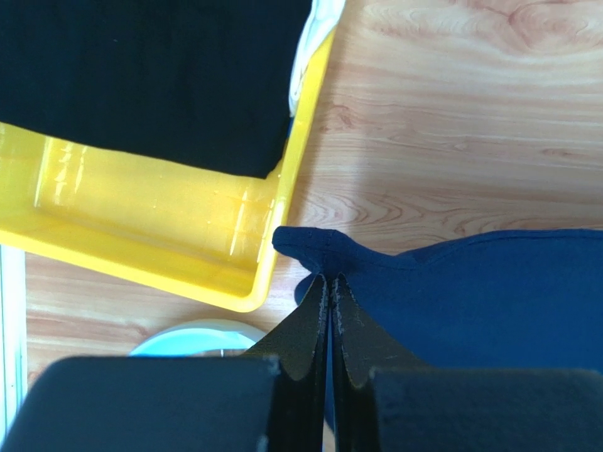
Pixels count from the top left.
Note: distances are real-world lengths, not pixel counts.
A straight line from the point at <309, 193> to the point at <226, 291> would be 11.0 centimetres long.
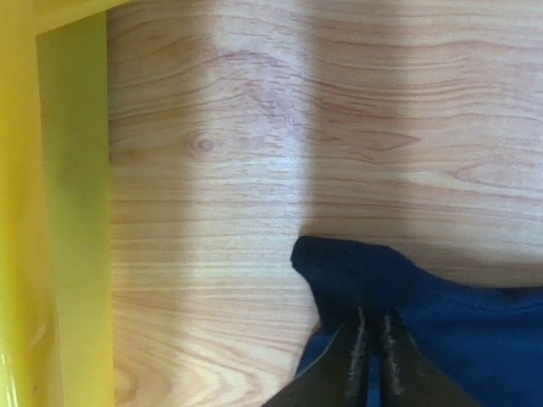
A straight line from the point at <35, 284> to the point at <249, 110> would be 6.0 centimetres long.
